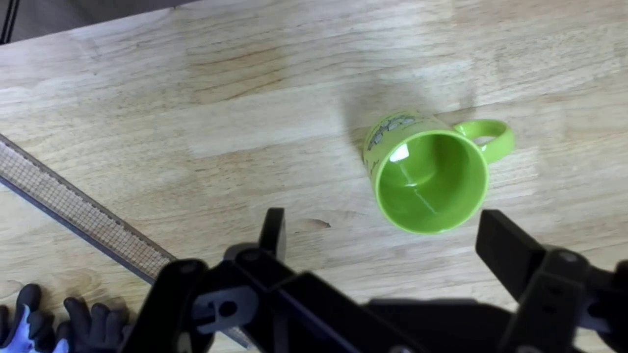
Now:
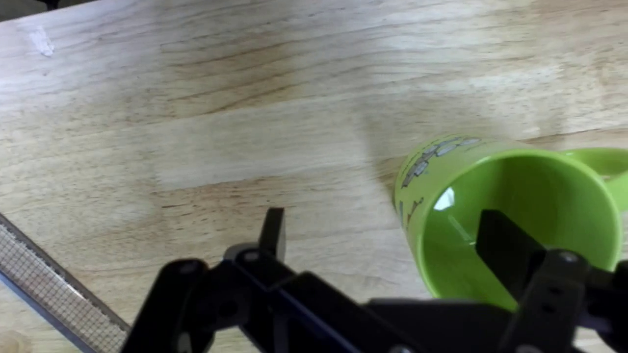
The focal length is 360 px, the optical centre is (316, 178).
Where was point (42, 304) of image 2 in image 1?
[108, 247]
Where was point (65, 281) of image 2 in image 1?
[125, 229]
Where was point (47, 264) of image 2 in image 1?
[109, 217]
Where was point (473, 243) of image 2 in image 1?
[413, 185]
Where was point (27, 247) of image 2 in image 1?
[93, 206]
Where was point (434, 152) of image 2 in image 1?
[387, 127]
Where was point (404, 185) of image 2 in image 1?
[368, 149]
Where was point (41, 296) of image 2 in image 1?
[106, 241]
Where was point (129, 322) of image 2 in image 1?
[176, 255]
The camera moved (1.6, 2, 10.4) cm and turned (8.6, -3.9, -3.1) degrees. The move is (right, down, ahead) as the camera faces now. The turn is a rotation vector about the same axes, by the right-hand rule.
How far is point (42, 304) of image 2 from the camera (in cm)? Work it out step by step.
Same point in image 1: (108, 247)
Lens distortion: small
With the camera's turn undone = (108, 247) rotated by (-8.6, 3.9, 3.1) degrees = (128, 290)
Parallax in x = 128 - 42 = 86 px
Pixels from centre = 128 - 316 = -188 px
Depth = (focal length · move right - pixels from centre · move ahead) / parallax = (360 · 1.6 - (-188) · 10.4) / 86 = (576 - (-1955.2)) / 86 = 2531.2 / 86 = 29.4 cm
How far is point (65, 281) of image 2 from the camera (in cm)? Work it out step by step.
Same point in image 1: (125, 229)
Lens distortion: small
With the camera's turn undone = (125, 229) rotated by (-8.6, 3.9, 3.1) degrees = (146, 273)
Parallax in x = 146 - 65 = 81 px
Pixels from centre = 146 - 316 = -170 px
Depth = (focal length · move right - pixels from centre · move ahead) / parallax = (360 · 1.6 - (-170) · 10.4) / 81 = (576 - (-1768)) / 81 = 2344 / 81 = 28.9 cm
